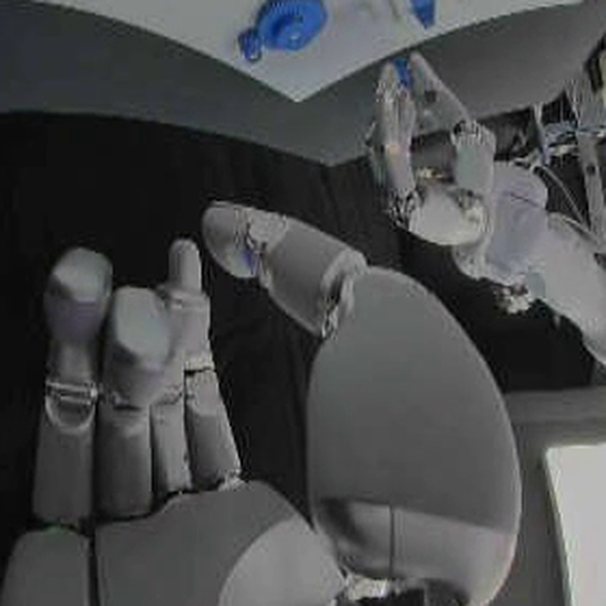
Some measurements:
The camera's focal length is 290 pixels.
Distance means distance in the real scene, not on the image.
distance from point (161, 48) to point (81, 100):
10.1cm.
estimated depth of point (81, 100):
21.4cm.
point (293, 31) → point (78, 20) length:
17.3cm.
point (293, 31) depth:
21.2cm.
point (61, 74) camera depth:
16.8cm.
